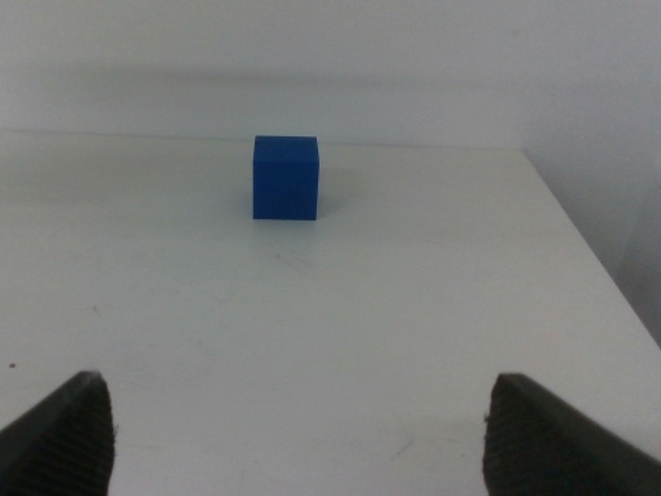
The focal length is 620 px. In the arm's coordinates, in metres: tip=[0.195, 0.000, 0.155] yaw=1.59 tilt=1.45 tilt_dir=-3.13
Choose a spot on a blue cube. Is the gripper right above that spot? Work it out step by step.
Blue cube: pixel (287, 178)
Going straight down, the gripper lands: below the image
Gap right in the image ~ 0.009 m
Gap up in the image ~ 0.355 m
Image right, in the arm's axes = (cos(yaw), sin(yaw)) = (cos(1.59), sin(1.59)) = (-0.019, 1.000)
Image up, in the arm's axes = (-sin(yaw), cos(yaw)) = (-1.000, -0.019)
Move = gap right * image right + gap up * image up = 0.009 * (-0.019, 1.000) + 0.355 * (-1.000, -0.019) = (-0.355, 0.002) m
Goal = tip + move = (0.195, 0.000) + (-0.355, 0.002) = (-0.160, 0.002) m
Length of the move = sqrt((-0.355)**2 + 0.002**2) = 0.355 m
Lined up (within 0.02 m)? 0.355 >= 0.02, so no
